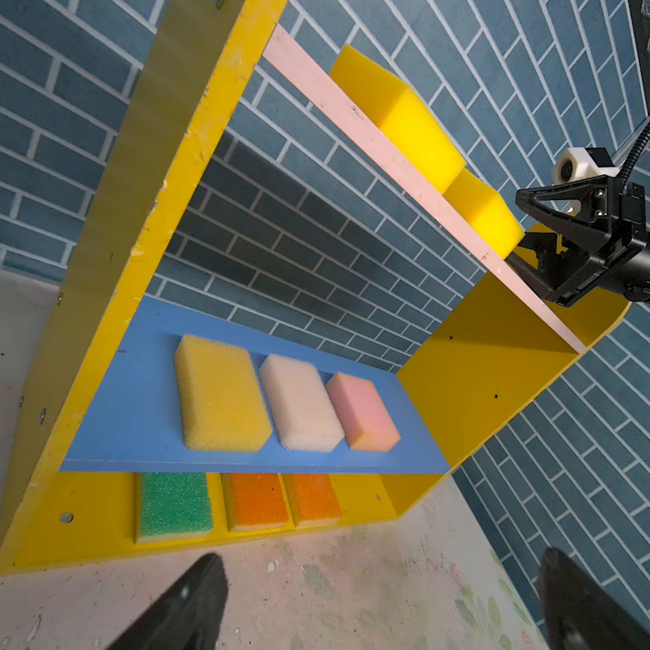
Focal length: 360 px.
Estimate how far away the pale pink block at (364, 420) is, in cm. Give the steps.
True span: about 10.8 cm
Opposite edges: (343, 373), (379, 451)
Span in pixels = sqrt((379 - 343)^2 + (451 - 373)^2) = 86 px
Distance from the camera = focal length * true span / span in pixels = 360 * 10.8 / 86 = 45.2 cm
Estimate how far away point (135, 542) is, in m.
0.35
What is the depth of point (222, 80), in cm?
14.4
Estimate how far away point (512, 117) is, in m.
0.68
